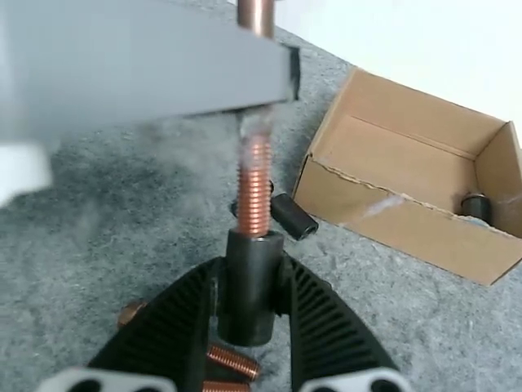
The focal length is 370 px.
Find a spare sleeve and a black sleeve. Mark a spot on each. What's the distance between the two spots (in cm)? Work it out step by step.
Spare sleeve: at (292, 216), depth ≈ 24.9 cm
Black sleeve: at (246, 286), depth ≈ 12.2 cm
Gap across the image ≈ 2.8 cm
Depth gap = 24.9 - 12.2 = 12.7 cm
Distance = √(gap across the image² + depth gap²) = √(2.8² + 12.7²) = 13.0 cm
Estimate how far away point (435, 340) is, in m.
0.22
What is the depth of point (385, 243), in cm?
26.4
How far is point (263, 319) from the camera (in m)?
0.12
